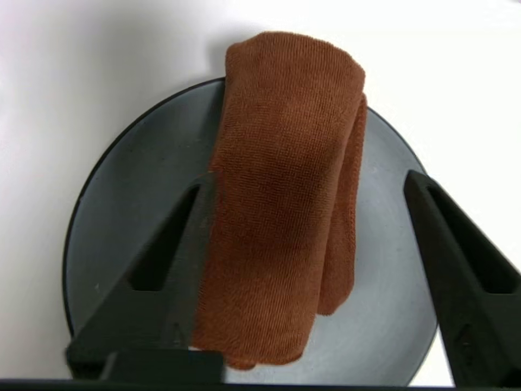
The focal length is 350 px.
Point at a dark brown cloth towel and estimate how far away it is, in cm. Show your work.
Pixel: (278, 277)
Edges: (268, 363), (300, 35)
Size in pixels = sqrt((300 - 268)**2 + (363 - 35)**2) = 330 px
True size ~ 17.2 cm
Distance from the camera = focal length * true size / size in pixels = 350 * 17.2 / 330 = 18.2 cm
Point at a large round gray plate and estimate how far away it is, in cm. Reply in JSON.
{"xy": [368, 346], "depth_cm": 23.4}
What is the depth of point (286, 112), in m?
0.181
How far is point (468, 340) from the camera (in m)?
0.087
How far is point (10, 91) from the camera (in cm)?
21.2
